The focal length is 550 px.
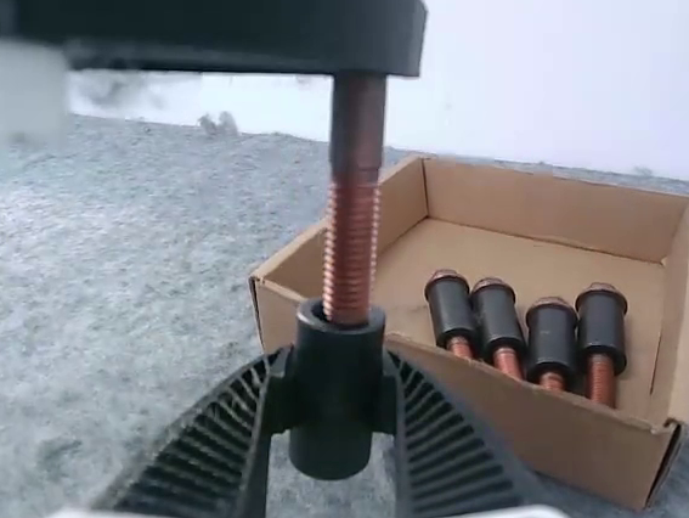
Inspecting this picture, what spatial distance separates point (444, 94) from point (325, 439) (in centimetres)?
35.1

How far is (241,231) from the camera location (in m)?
0.344

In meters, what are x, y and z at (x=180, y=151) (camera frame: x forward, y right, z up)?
(0.476, -0.140, 0.092)

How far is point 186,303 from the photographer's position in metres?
0.281

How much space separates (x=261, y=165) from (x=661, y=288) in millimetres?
295

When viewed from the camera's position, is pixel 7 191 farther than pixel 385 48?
Yes

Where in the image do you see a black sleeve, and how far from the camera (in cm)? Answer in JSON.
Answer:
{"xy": [333, 424], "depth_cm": 11.3}

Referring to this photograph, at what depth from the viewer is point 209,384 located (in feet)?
0.748

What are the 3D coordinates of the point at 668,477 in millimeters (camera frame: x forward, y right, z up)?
(179, 108, -72)

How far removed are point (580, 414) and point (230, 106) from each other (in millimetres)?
432

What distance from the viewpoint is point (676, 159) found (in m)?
0.362

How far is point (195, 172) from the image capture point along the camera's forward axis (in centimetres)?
43.4

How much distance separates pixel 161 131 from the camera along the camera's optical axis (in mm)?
527

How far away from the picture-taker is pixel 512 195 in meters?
0.303

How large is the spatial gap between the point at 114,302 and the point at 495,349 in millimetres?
190

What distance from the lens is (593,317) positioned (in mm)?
223

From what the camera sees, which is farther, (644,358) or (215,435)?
(644,358)

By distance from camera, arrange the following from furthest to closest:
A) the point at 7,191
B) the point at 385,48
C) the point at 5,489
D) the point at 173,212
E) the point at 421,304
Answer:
1. the point at 7,191
2. the point at 173,212
3. the point at 421,304
4. the point at 5,489
5. the point at 385,48
